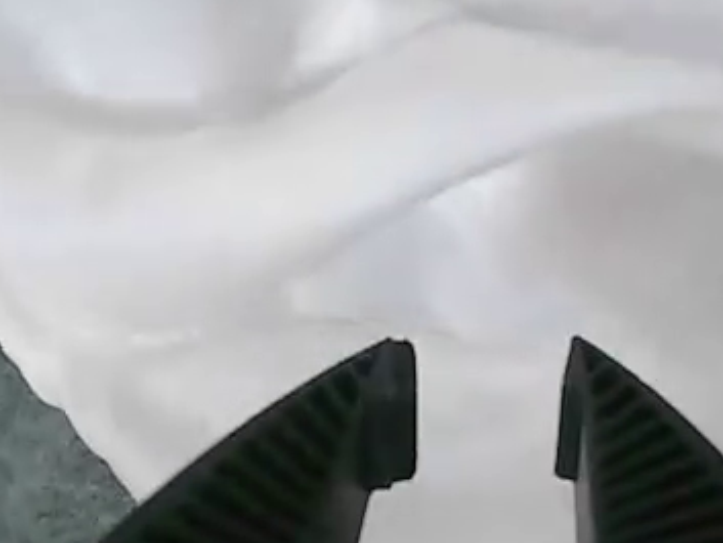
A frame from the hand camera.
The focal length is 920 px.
What's the range from the camera to the spot at x=513, y=105? Give it in centimeters. Answer in a sentence. The distance between the camera and the spot at x=513, y=105 comes out to 16.5 centimetres.
How far is the spot at x=242, y=380 from me, looking through this camera? Give it in centimeters. Answer in a sentence. Seen from the camera, the spot at x=242, y=380 lies at a depth of 19.0 centimetres.
In this picture, how far from the camera is the spot at x=517, y=234? Give it in centimeters. Answer in a sentence. The estimated depth of the spot at x=517, y=234 from the camera is 17.4 centimetres.
Give me the depth of the spot at x=455, y=56. Give it in centimeters. Tell me briefly. The spot at x=455, y=56 sits 16.2 centimetres from the camera.
Checking: how far is the spot at x=171, y=152 from my camera right now? Give it in centimeters. Answer in a sentence. Along the camera's viewing axis, the spot at x=171, y=152 is 17.3 centimetres out.
How far into the scene is the spot at x=117, y=193, counting from the camera? Give it in centimeters. Answer in a sentence. In this image, the depth of the spot at x=117, y=193 is roughly 17.7 centimetres.
Give me the range from the camera to the spot at x=379, y=224. Give it in centimeters. Answer in a sentence. The spot at x=379, y=224 appears at a camera distance of 17.5 centimetres.
